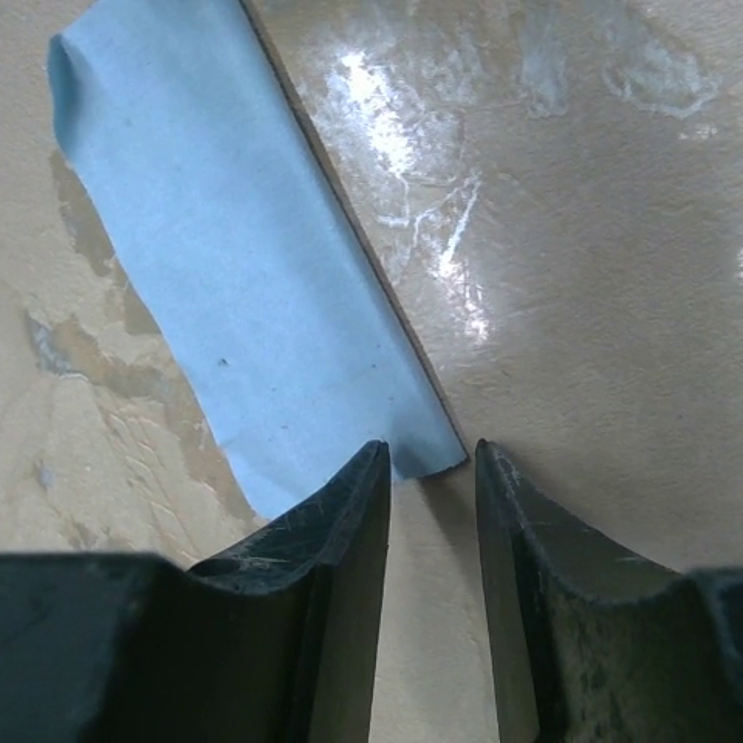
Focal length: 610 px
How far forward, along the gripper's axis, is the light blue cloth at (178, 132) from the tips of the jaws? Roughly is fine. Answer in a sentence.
The light blue cloth at (178, 132) lies ahead of the gripper tips, along the gripper axis, by 7 cm.
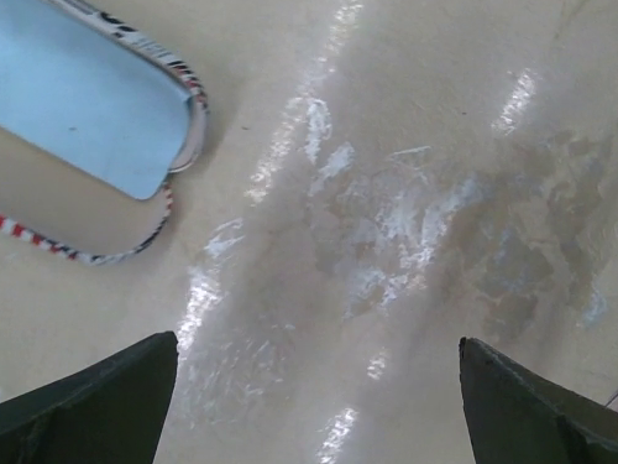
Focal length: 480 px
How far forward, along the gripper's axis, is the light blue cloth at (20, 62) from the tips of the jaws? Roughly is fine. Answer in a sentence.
The light blue cloth at (20, 62) lies ahead of the gripper tips, along the gripper axis, by 13 cm.
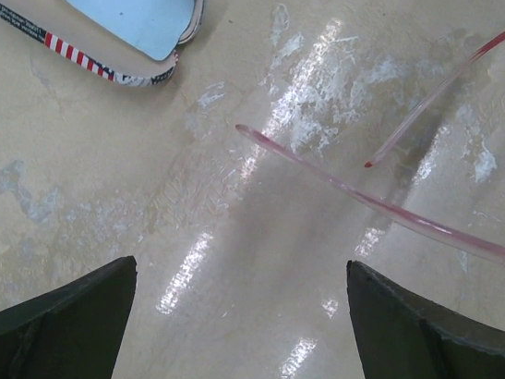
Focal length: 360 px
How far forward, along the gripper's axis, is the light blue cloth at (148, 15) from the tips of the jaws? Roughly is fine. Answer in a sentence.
The light blue cloth at (148, 15) lies ahead of the gripper tips, along the gripper axis, by 20 cm.
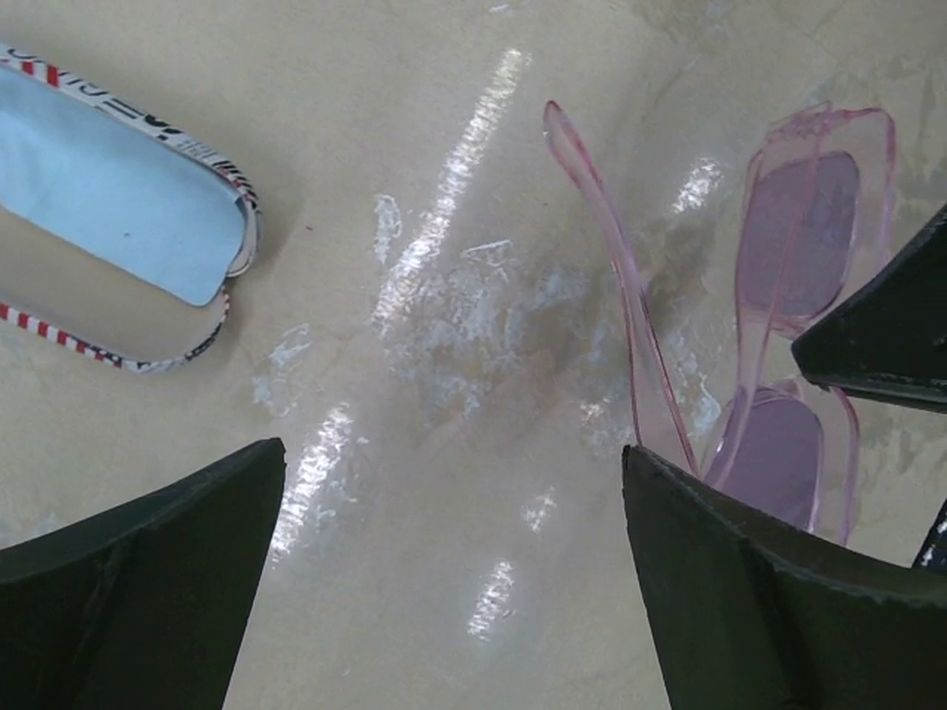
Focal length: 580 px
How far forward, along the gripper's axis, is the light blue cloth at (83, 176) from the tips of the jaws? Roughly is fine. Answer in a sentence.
The light blue cloth at (83, 176) lies ahead of the gripper tips, along the gripper axis, by 15 cm.
